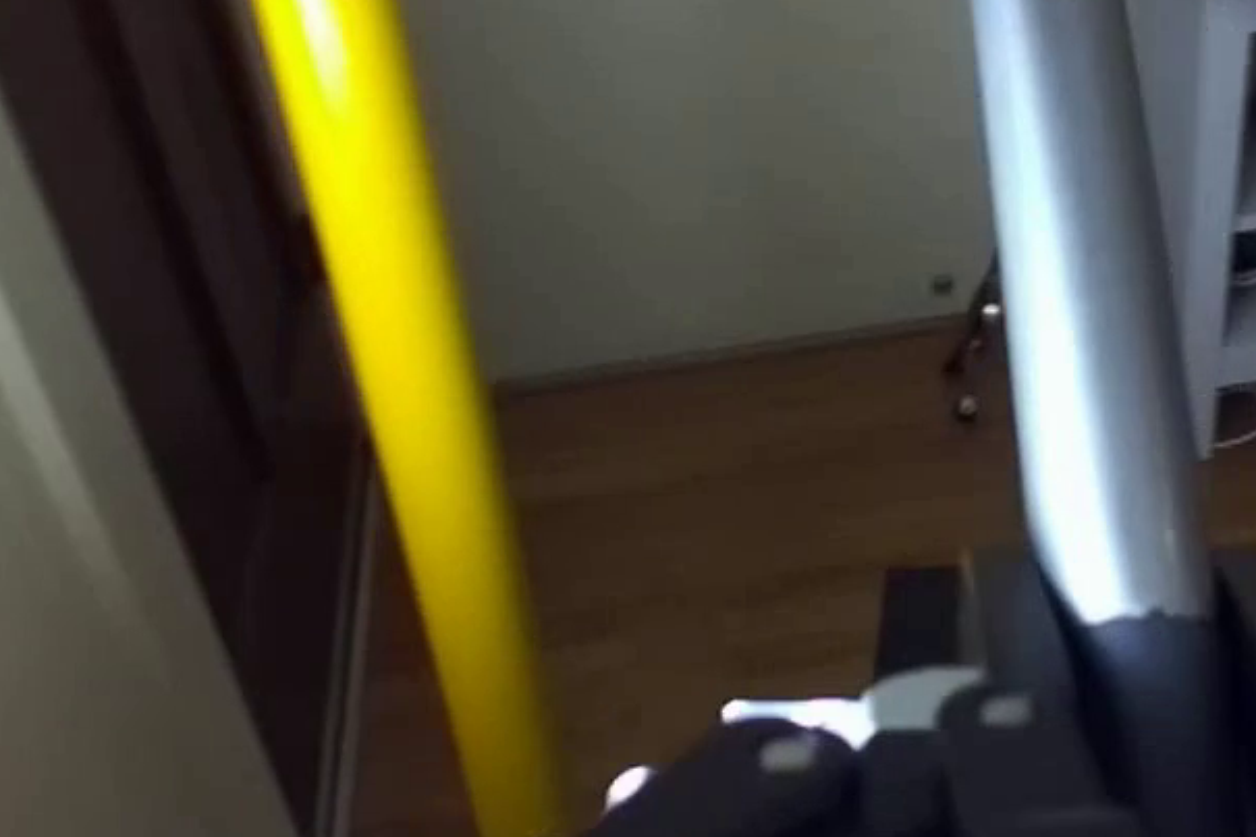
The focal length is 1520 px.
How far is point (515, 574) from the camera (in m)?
0.87
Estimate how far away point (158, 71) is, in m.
1.36
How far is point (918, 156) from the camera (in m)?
2.07
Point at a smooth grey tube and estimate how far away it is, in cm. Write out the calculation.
Position in the image: (1084, 283)
Edges: (992, 192), (1151, 173)
Span in pixels = sqrt((1151 - 992)^2 + (192 - 173)^2) = 160 px
Physical span: about 1.7 cm
Depth = focal length * physical span / span in pixels = 1520 * 1.7 / 160 = 16.1 cm
